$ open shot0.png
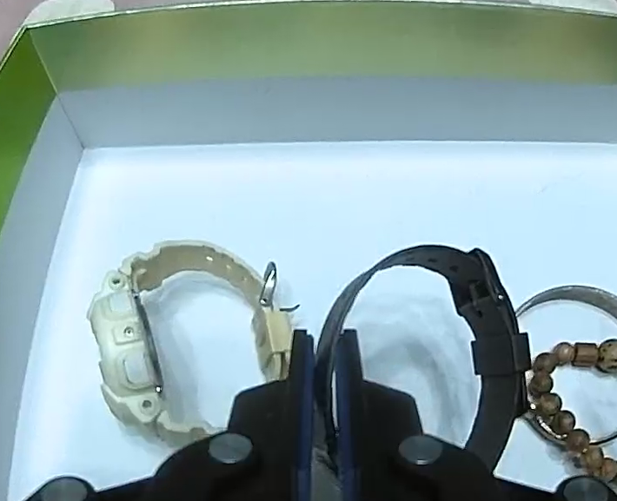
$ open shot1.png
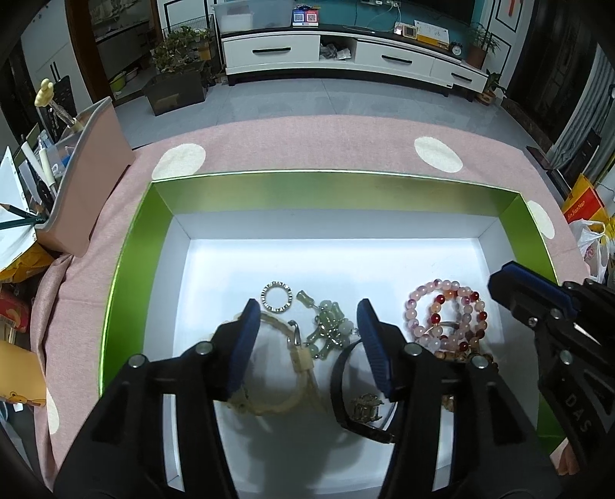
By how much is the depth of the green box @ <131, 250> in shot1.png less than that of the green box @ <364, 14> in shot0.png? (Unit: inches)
2.5 inches
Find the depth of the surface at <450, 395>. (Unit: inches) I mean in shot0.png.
6.7 inches
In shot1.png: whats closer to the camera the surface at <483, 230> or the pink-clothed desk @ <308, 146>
the surface at <483, 230>
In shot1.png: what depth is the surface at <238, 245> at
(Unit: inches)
7.1 inches
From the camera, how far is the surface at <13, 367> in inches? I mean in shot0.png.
6.5 inches
